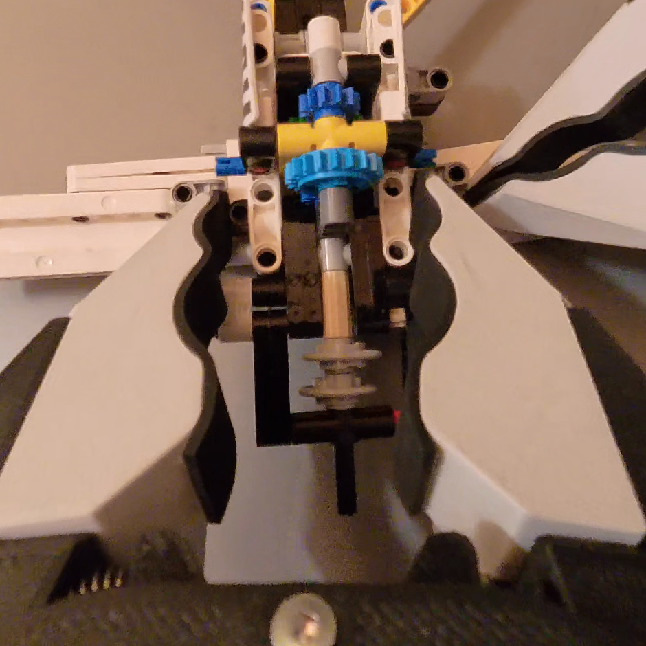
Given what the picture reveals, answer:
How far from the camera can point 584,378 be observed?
8.4 centimetres

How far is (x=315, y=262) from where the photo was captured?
0.134 m

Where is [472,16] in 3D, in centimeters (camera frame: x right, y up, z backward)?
(5.3, 10.9, -18.4)

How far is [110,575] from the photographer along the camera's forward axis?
2.74 inches

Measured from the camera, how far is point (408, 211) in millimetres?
130

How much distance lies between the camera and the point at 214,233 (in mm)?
123

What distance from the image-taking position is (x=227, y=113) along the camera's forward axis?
185 millimetres

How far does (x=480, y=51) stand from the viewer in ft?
0.598

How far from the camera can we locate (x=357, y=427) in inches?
5.13

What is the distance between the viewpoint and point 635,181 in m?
0.117

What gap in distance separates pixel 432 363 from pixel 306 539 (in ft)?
0.330

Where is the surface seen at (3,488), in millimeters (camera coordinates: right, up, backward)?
(-38, -19, -69)

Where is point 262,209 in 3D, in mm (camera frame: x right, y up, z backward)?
(-15, 28, -131)

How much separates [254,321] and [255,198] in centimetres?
3.0
